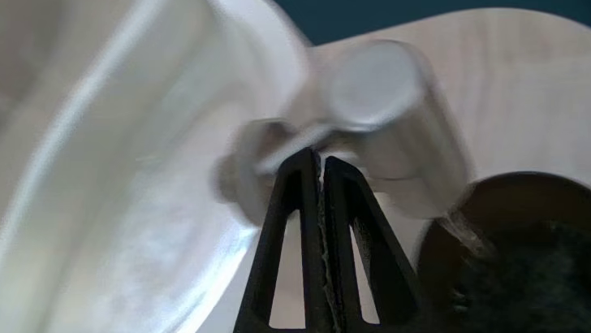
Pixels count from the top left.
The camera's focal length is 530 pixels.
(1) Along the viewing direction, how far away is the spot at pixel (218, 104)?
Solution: 176 millimetres or so.
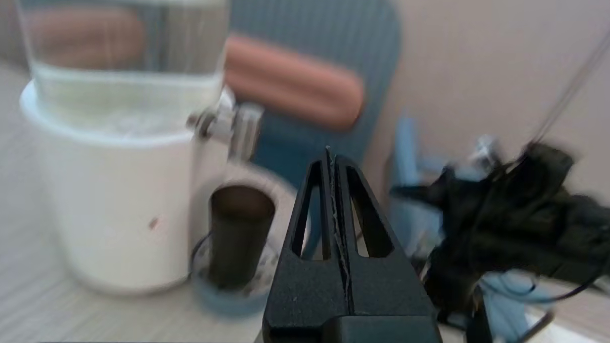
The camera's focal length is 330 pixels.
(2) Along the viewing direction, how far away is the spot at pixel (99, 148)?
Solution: 281 millimetres or so.
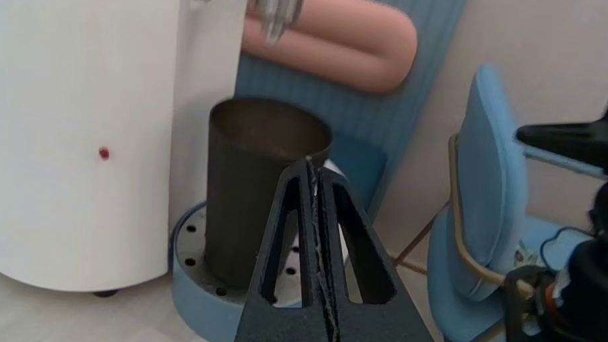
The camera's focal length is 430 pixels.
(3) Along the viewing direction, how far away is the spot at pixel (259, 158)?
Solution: 232 millimetres or so.
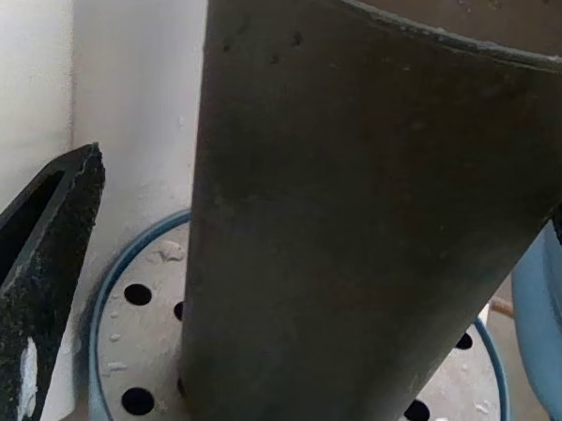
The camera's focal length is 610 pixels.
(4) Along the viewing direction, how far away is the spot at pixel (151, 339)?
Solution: 168 millimetres or so.
